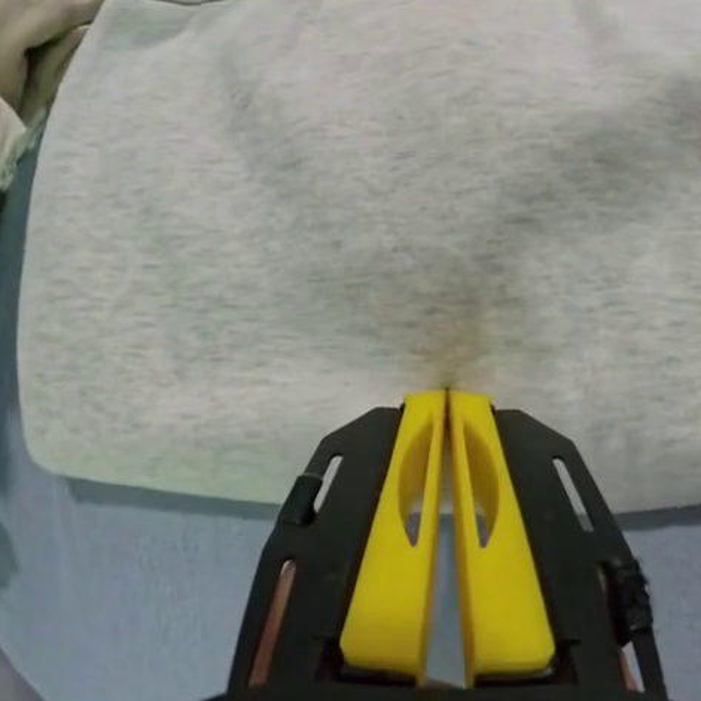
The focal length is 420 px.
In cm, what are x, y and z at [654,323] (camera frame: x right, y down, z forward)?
(10.8, -1.3, 12.4)

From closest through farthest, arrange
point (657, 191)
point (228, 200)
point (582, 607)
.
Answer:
point (582, 607), point (657, 191), point (228, 200)

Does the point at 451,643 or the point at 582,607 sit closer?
the point at 582,607

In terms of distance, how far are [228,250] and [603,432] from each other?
0.171 metres

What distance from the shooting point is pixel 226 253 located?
185mm

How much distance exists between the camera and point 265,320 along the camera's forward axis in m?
0.182

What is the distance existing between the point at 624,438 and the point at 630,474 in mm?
14

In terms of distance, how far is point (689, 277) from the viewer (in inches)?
4.82

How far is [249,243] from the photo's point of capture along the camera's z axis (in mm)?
183

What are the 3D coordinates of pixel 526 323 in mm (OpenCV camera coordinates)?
(62, -11, 141)

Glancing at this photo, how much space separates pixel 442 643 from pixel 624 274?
0.576ft

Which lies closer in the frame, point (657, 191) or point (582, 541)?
point (582, 541)

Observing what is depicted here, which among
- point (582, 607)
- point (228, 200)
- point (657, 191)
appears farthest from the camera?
point (228, 200)

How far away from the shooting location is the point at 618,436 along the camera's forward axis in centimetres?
12.4

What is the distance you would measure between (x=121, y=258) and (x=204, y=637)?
0.204 meters

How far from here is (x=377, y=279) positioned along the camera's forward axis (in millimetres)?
163

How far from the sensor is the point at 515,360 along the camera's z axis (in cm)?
14.1

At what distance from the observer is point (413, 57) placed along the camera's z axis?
15.9 centimetres

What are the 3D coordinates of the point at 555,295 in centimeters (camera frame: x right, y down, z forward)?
(7.2, -2.1, 13.7)

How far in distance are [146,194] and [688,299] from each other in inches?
9.62

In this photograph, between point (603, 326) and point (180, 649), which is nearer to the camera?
point (603, 326)

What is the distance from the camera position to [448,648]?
156 millimetres

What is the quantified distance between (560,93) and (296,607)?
183 mm
